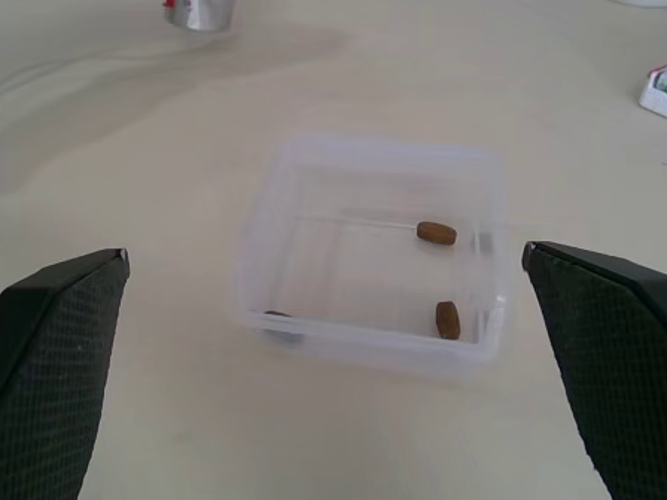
Please report the distance between the lens and point (15, 179).
A) 27.8 in
B) 12.7 in
C) 60.9 in
B) 12.7 in
how far away is point (45, 371) from the camera in this shot
A) 1.5 in
B) 2.6 in
B) 2.6 in
I want to know how far point (18, 417) is from the camera.
A) 1.4 in
B) 2.4 in
B) 2.4 in
Is point (23, 430) less than 2 in out from the lens?
A) No
B) Yes
A) No
How far does point (646, 323) lie from the point of view of this shot?
A) 2.9 in
B) 1.8 in
A) 2.9 in
Compute the depth of point (634, 76) in camera coordinates.
A) 8.0 in
B) 17.3 in
C) 37.3 in
D) 80.6 in
B) 17.3 in
